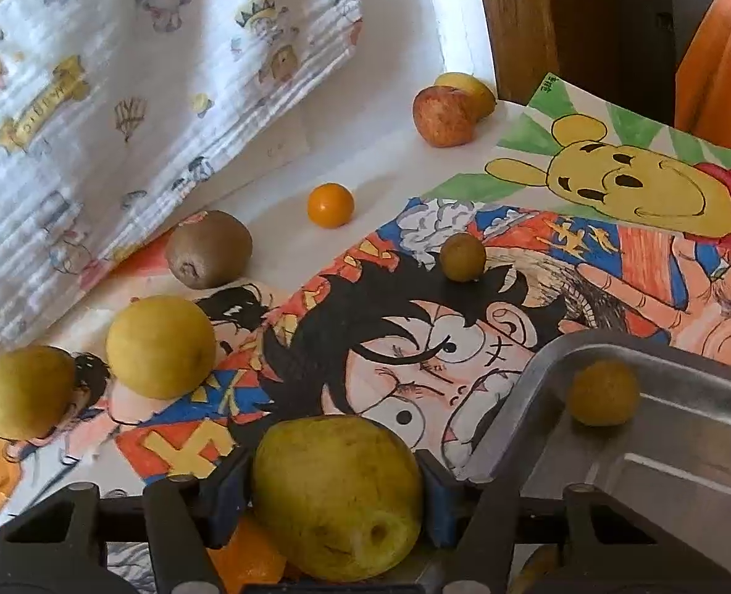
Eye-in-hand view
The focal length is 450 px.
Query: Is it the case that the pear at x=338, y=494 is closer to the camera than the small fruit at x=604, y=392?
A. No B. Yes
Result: B
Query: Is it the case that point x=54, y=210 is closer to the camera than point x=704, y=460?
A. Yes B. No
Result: B
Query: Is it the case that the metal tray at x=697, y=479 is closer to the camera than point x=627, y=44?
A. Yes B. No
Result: A
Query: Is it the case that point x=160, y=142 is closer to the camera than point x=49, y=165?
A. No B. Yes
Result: A
